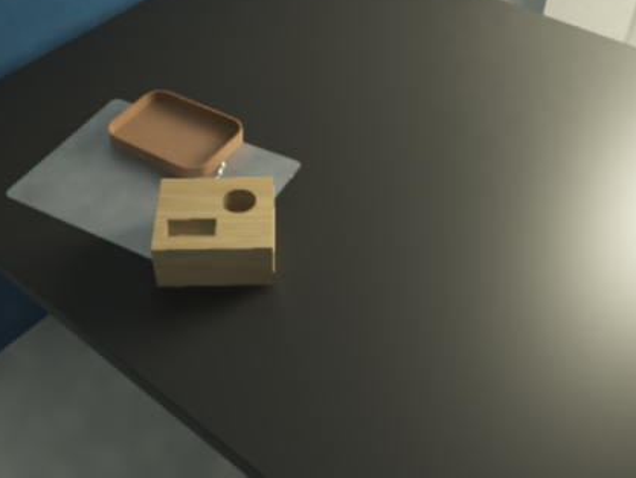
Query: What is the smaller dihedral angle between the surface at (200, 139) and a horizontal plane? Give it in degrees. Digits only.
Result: 0
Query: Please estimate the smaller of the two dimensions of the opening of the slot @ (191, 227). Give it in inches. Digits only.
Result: 1.1
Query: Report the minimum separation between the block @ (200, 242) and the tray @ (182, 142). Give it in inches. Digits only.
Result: 2.7
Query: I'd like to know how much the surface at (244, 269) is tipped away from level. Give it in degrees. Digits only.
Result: 90
